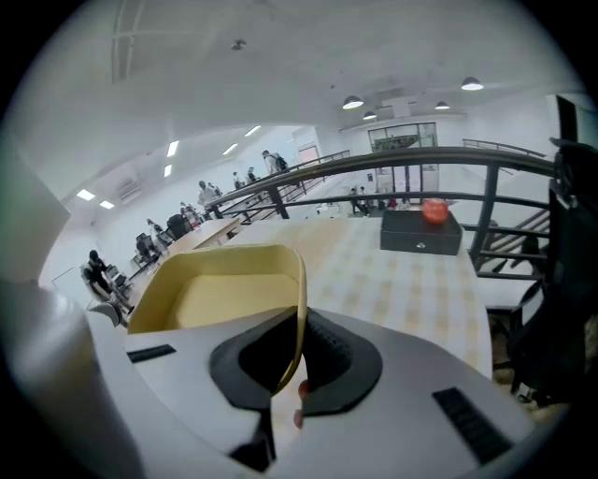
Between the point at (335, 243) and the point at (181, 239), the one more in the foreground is the point at (335, 243).
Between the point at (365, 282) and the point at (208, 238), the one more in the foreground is the point at (365, 282).
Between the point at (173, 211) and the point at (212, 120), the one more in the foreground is the point at (212, 120).
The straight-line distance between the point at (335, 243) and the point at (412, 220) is 0.28 m.
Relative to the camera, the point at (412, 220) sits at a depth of 0.39 m.
